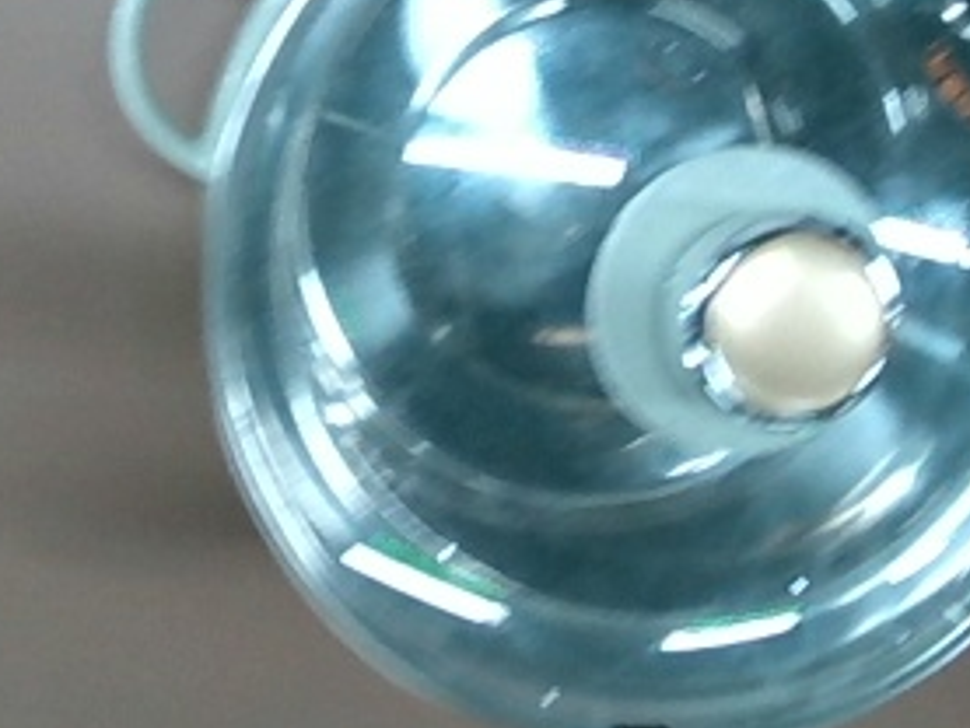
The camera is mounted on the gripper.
true width of the beige knob (centimeters) = 3.7
the lid depth (from camera) (centimeters) = 28.8
